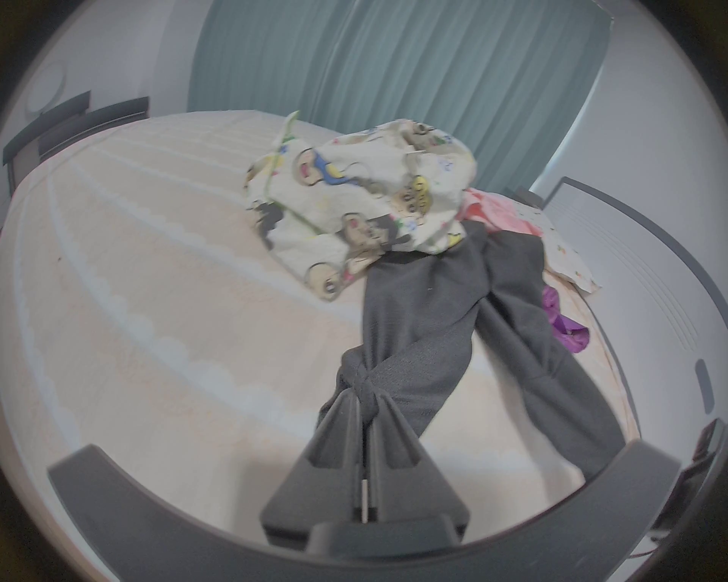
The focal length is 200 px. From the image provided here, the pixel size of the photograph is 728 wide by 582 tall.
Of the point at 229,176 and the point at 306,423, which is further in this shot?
the point at 229,176

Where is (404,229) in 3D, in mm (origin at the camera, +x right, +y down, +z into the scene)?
(31, -46, 142)

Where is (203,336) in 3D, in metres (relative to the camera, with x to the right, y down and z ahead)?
(-0.087, 0.025, 0.088)

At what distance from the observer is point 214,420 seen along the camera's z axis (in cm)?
6.6

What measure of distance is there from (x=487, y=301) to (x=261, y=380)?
7.16 inches

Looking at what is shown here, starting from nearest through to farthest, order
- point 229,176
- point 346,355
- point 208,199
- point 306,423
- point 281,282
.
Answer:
point 306,423, point 346,355, point 281,282, point 208,199, point 229,176

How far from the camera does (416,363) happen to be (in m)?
0.106

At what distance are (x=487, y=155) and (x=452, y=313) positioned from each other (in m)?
1.592

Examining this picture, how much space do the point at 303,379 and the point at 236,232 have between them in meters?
0.132

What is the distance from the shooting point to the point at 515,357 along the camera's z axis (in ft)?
0.407

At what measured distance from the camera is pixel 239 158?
25.3cm

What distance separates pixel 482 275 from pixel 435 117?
1.477 meters

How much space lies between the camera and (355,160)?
5.63 inches

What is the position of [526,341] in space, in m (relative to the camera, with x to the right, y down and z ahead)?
(0.136, 0.042, 0.131)

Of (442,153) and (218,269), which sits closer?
(218,269)

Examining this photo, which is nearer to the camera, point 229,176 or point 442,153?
point 442,153

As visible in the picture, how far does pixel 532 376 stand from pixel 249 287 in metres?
0.207

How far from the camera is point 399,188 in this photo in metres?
0.145

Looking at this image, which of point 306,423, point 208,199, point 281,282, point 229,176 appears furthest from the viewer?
point 229,176

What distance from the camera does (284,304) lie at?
12.2 cm

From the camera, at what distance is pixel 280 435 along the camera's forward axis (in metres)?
0.074

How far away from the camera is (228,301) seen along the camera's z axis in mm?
108

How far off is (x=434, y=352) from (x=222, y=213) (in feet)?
0.696
